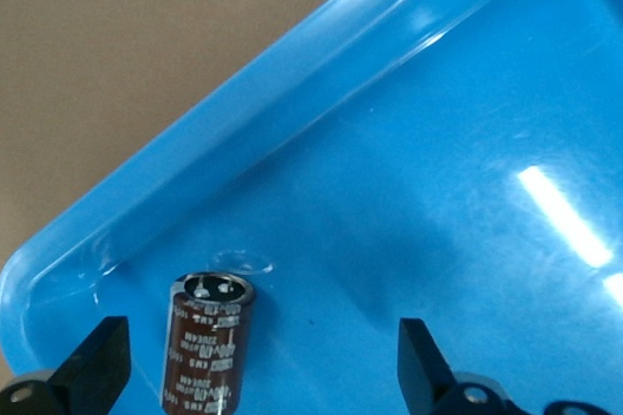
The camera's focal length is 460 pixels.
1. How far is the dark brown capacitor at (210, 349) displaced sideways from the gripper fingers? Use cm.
Left 1.7 cm
